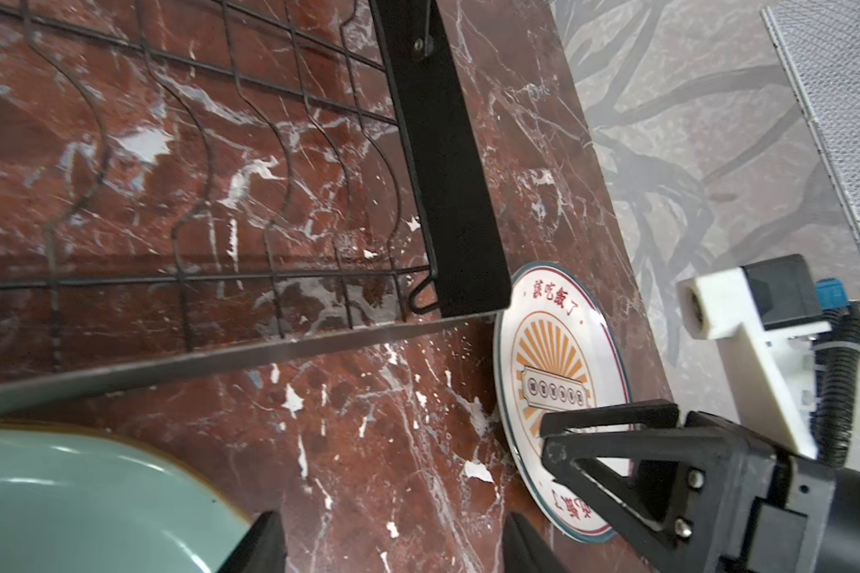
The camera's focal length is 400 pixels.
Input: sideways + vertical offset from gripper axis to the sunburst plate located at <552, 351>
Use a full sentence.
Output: The in-plane displacement from the gripper axis to the sunburst plate located at <552, 351> amounts to 13.3 centimetres right and 9.6 centimetres down.
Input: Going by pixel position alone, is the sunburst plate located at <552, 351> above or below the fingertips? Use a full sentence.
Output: The sunburst plate located at <552, 351> appears above the fingertips in the picture.
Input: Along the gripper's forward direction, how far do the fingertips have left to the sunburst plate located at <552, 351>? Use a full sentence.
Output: Moving straight along its axis, the tool tip reaches the level of the sunburst plate located at <552, 351> after 22.9 centimetres.
